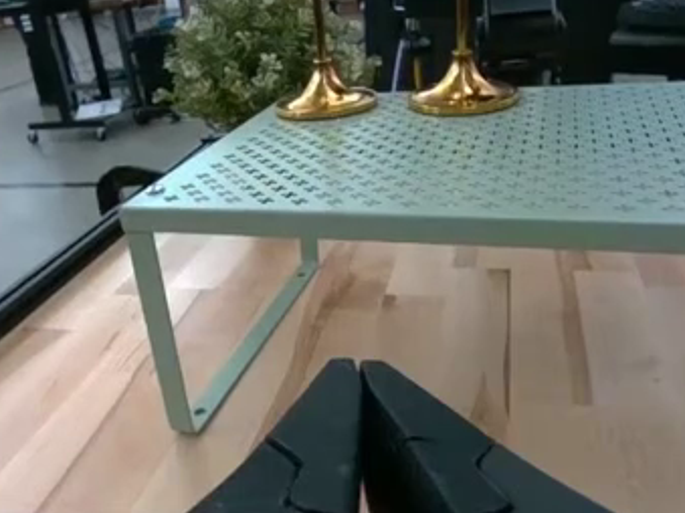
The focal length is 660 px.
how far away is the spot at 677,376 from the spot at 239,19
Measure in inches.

About 18.6in apart.

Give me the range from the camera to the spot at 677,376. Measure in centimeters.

Depth: 40.1cm.

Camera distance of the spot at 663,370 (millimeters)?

406mm or so.

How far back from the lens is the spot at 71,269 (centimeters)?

Depth: 57.7cm.

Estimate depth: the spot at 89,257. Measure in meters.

0.597m or so.

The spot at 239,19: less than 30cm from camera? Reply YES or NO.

NO

